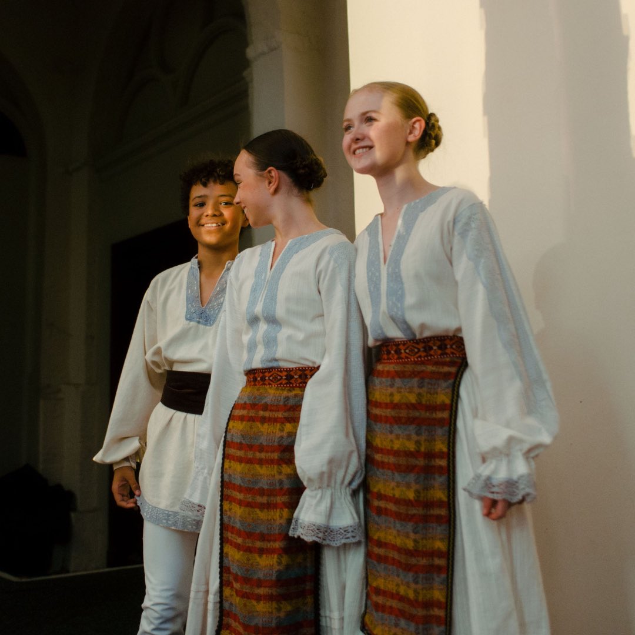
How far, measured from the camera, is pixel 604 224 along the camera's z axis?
6.40ft

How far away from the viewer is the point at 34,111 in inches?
235

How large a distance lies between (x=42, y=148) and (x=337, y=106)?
3905 mm

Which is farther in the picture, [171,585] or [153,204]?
[153,204]

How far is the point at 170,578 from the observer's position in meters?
2.31

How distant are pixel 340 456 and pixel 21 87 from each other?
5230 millimetres

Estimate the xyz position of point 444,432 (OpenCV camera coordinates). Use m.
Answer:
(0.28, 0.25, 1.65)

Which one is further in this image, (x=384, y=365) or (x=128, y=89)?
(x=128, y=89)

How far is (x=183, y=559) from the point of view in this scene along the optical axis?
2.35 m

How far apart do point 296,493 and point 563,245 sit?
980 millimetres

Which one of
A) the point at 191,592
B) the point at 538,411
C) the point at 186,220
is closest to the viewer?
the point at 538,411

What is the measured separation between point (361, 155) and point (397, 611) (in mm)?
1106

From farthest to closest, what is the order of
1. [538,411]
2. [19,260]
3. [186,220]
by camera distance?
1. [19,260]
2. [186,220]
3. [538,411]

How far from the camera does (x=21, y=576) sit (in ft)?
16.8

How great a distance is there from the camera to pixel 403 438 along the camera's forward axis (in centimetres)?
169

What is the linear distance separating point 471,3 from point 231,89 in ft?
9.38

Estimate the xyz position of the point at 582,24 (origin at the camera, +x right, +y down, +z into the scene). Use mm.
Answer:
(724, -798, 2033)

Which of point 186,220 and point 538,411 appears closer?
point 538,411

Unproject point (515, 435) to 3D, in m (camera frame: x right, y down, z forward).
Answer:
(0.40, 0.24, 1.50)

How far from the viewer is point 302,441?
179 cm

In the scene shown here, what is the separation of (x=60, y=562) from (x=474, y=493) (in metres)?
4.91

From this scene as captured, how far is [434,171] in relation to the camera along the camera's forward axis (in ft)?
8.00

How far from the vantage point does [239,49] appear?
5125 millimetres
